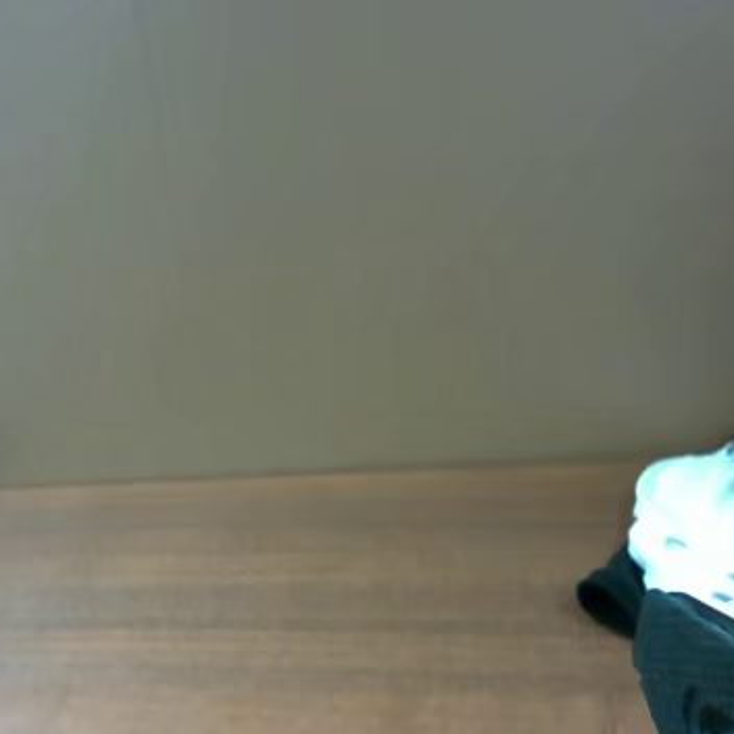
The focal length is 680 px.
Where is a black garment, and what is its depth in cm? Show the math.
Location: (609, 593)
Endpoints: (595, 619), (641, 580)
Size in the image = √((641 - 595)² + (619 - 580)²) = 60 px
Physical size ≈ 3.8 cm
Depth = focal length · physical size / size in the image = 680 · 3.8 / 60 = 43.1 cm
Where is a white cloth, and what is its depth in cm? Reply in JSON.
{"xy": [697, 541], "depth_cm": 44.6}
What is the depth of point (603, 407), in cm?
60.3
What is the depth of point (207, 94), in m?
0.551
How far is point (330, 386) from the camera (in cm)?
63.2
